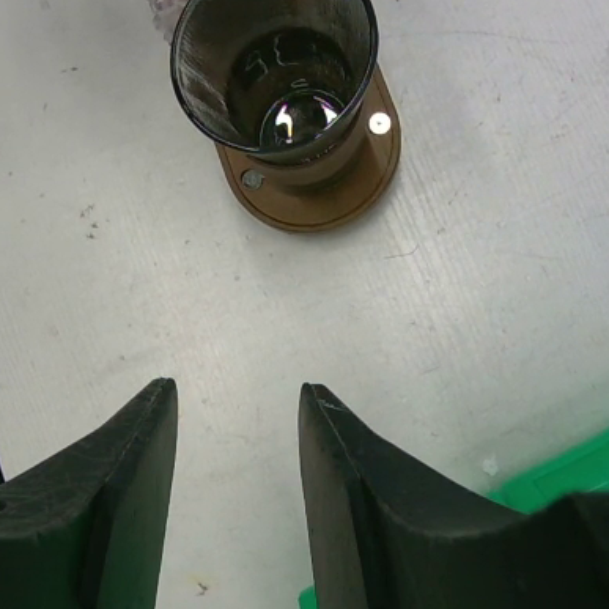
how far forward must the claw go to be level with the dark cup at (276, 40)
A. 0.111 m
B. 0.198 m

B

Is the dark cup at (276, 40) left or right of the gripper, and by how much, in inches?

0.6 in right.

